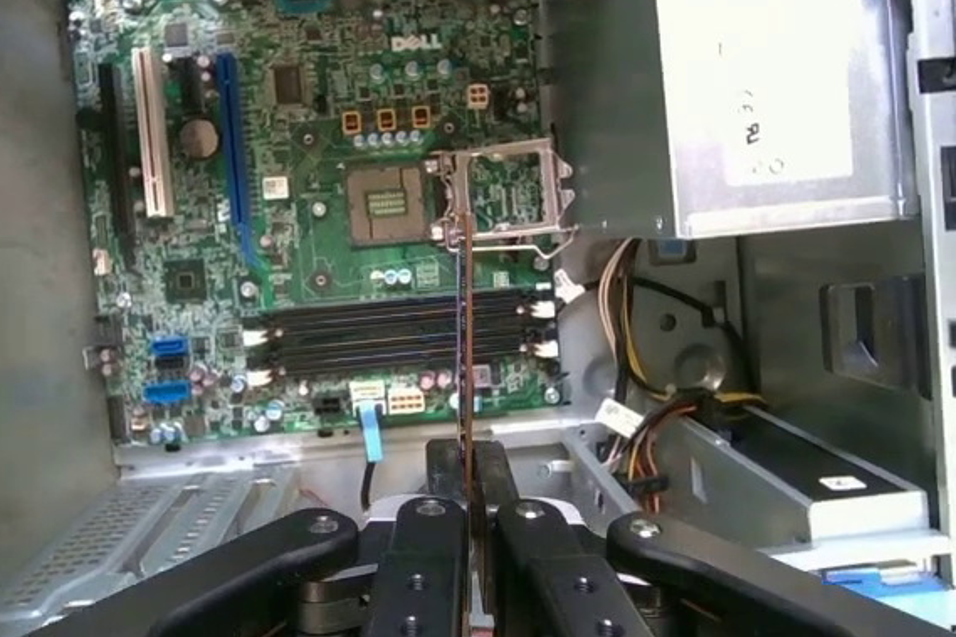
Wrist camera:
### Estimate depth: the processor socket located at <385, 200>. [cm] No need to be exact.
35 centimeters

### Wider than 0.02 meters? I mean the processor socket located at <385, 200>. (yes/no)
yes

